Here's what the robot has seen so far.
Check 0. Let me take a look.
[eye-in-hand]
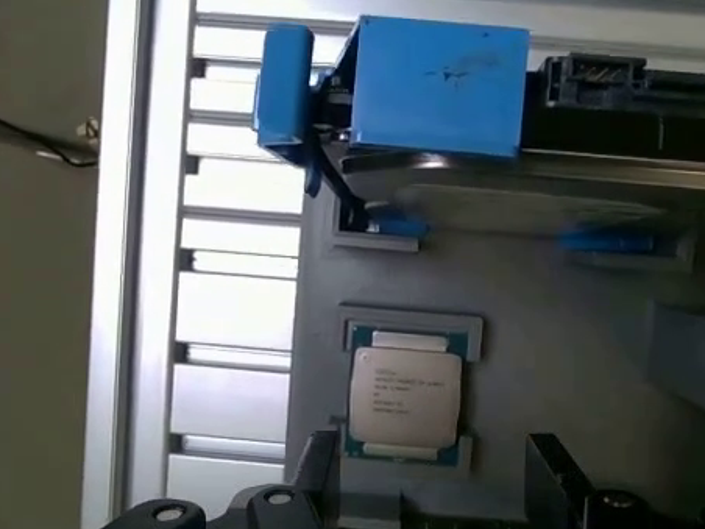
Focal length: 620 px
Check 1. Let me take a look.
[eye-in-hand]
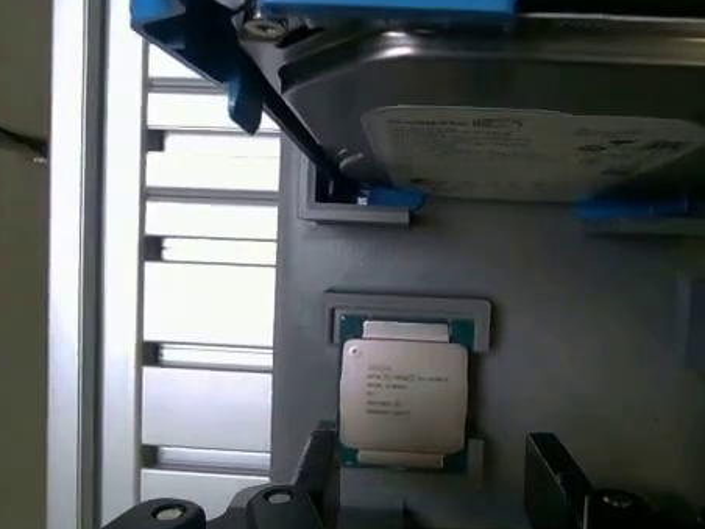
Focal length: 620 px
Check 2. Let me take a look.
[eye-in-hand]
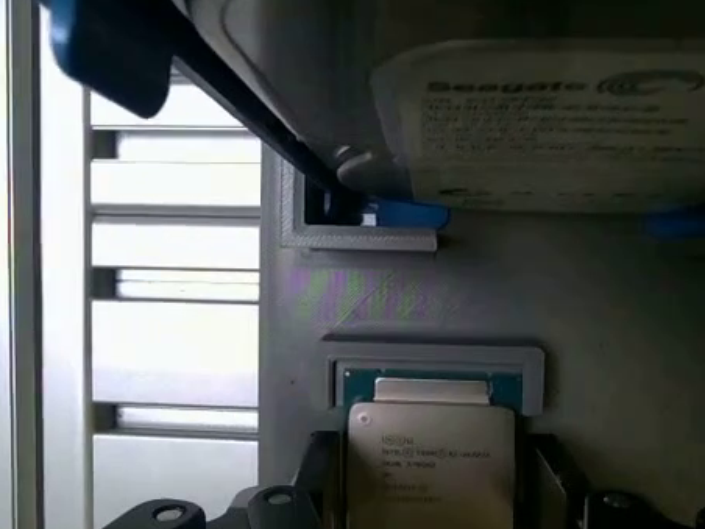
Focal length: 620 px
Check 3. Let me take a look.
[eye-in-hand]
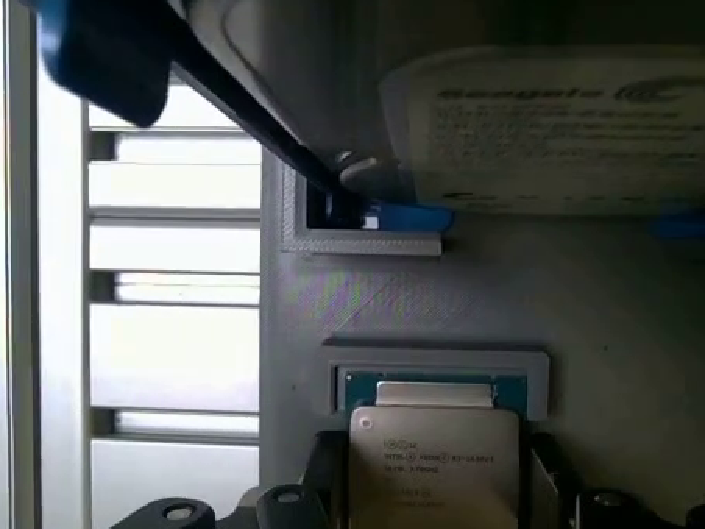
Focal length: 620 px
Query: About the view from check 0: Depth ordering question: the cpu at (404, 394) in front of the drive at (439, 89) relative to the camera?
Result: No
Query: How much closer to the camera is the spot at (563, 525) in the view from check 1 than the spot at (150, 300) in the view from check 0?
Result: 15 centimeters
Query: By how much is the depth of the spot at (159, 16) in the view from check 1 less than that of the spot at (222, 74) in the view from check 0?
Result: 19 centimeters
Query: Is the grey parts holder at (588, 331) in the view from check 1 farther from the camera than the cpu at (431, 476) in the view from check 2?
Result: Yes
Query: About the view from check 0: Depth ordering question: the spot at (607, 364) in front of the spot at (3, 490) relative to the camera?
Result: Yes
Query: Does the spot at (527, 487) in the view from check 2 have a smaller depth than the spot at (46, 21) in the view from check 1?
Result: Yes
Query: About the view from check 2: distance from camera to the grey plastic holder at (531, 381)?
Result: Around 15 centimeters
